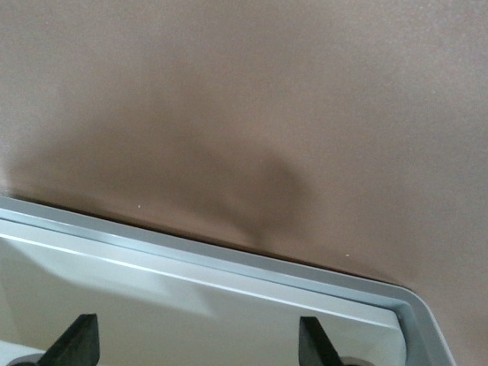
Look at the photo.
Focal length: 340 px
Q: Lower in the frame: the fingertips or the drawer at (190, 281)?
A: the fingertips
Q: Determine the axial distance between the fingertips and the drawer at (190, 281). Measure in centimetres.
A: 2.4 centimetres
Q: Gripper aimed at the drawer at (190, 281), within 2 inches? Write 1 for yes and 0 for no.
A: 1
